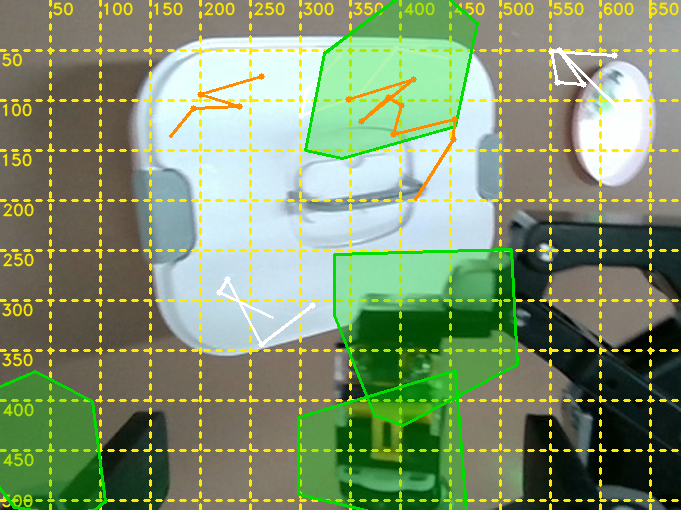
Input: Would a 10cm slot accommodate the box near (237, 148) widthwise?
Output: No.
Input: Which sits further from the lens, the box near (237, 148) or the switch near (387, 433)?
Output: That's the box.
